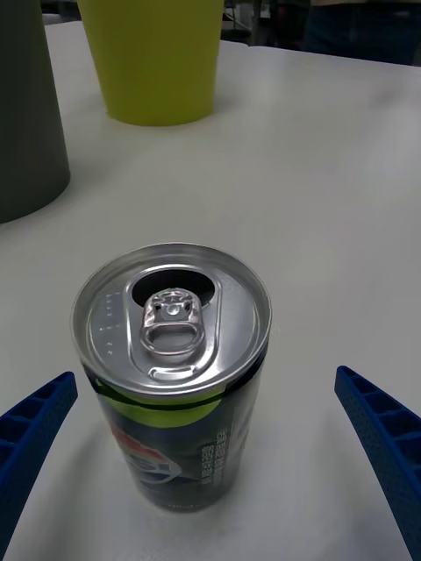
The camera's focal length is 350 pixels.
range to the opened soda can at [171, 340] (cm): 8.8
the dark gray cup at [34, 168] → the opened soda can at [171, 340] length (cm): 27.1
